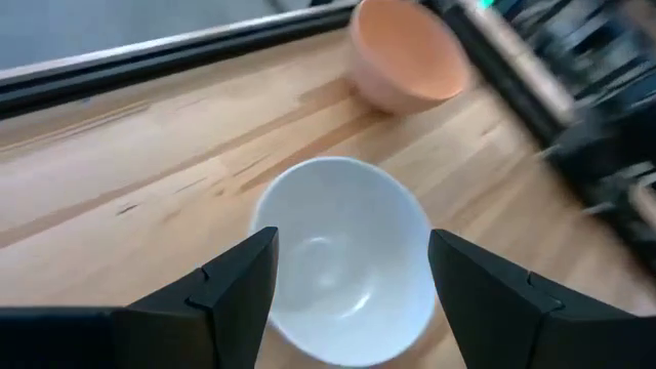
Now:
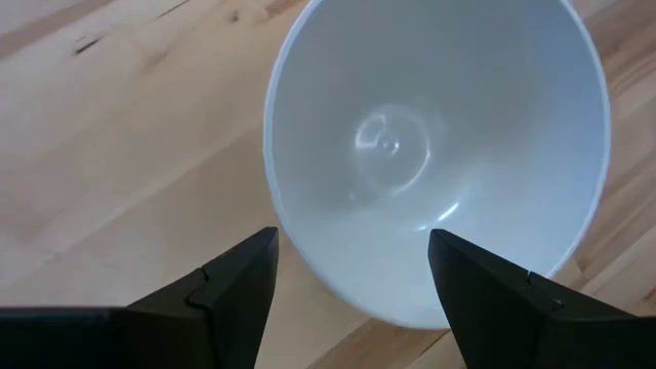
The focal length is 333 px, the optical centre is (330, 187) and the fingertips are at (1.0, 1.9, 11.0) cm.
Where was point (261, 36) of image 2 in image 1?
[236, 202]
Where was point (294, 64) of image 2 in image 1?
[264, 213]
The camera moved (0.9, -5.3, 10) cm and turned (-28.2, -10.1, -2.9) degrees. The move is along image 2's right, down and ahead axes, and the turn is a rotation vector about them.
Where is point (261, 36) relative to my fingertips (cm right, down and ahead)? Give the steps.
Match in image 1: (236, 202)
Lens distortion: small
Without the rotation = (236, 202) rotated by (28.2, 10.1, 2.9) degrees = (295, 26)
Shift in x = 295 - 261 = 34 px
Pixels from centre = 295 - 330 = -35 px
Depth = (focal length × move right - pixels from centre × move ahead) / shift = (333 × 0.9 - (-35) × 10) / 34 = (299.7 - (-350)) / 34 = 649.7 / 34 = 19.1 cm
Right of the camera = (x - centre x) × depth / focal length = (261 - 330) × 19.1 / 333 = -4.0 cm
Down from the camera = (y - centre y) × depth / focal length = (36 - 187) × 19.1 / 333 = -8.7 cm
From the fingertips = (right, down, depth) - fingertips = (-4.0, -8.7, 19.1) - (1.0, 1.9, 11.0) = (-5.0, -10.6, 8.1) cm
Between the fingers? no
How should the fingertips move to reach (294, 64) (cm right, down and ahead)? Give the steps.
Match in image 1: (264, 213)
Lens distortion: small
Without the rotation = (264, 213) rotated by (28.2, 10.1, 2.9) degrees = (325, 39)
Shift in x = 325 - 294 = 31 px
Pixels from centre = 325 - 330 = -5 px
Depth = (focal length × move right - pixels from centre × move ahead) / shift = (333 × 0.9 - (-5) × 10) / 31 = (299.7 - (-50)) / 31 = 349.7 / 31 = 11.3 cm
Right of the camera = (x - centre x) × depth / focal length = (294 - 330) × 11.3 / 333 = -1.2 cm
Down from the camera = (y - centre y) × depth / focal length = (64 - 187) × 11.3 / 333 = -4.2 cm
From the fingertips = (right, down, depth) - fingertips = (-1.2, -4.2, 11.3) - (1.0, 1.9, 11.0) = (-2.2, -6.1, 0.3) cm
Between the fingers? no
